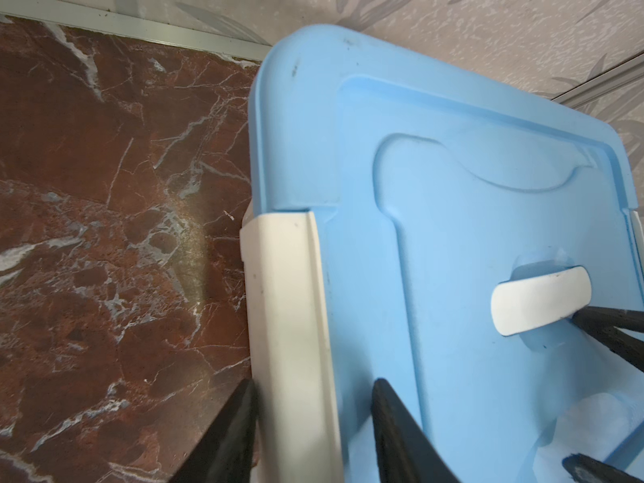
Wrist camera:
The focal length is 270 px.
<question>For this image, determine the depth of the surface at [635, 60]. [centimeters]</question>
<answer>about 51.4 centimeters</answer>
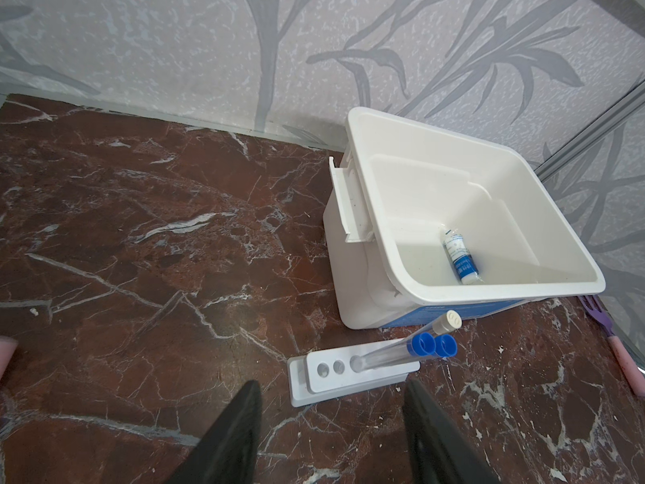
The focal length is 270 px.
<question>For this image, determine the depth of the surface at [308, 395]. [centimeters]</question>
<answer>about 30.3 centimeters</answer>
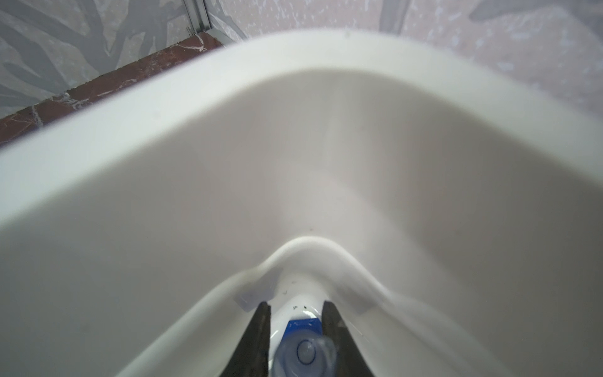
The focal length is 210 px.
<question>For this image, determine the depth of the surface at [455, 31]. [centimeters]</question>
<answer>about 16.9 centimeters</answer>
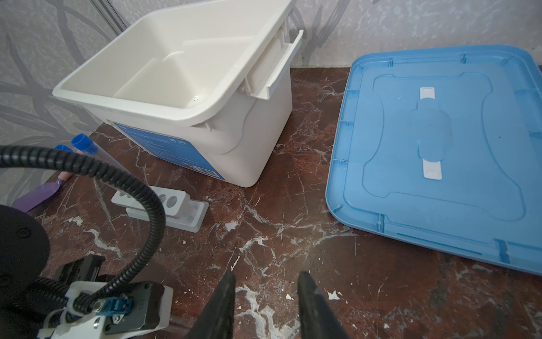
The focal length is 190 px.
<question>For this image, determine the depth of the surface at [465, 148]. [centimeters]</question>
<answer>about 25.0 centimeters</answer>
